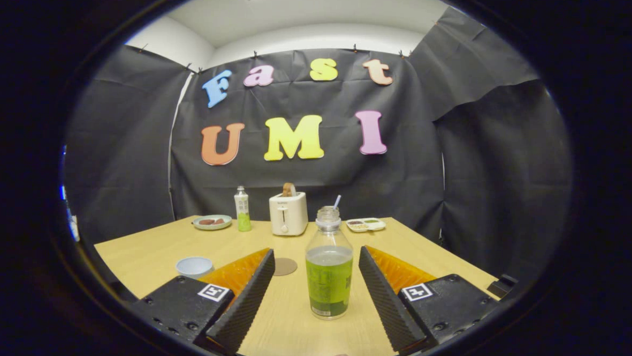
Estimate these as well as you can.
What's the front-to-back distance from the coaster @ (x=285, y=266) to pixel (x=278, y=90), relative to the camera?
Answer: ~0.591 metres.
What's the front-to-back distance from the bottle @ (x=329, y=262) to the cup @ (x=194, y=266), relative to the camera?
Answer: ~0.049 metres.
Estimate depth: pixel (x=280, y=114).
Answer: ~0.968 metres.
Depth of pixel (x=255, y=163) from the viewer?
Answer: ~0.946 metres.
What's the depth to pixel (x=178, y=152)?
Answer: ~0.915 metres.
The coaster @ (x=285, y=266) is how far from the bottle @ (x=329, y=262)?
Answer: ~0.279 metres.
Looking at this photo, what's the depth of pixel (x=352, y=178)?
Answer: ~0.926 metres.
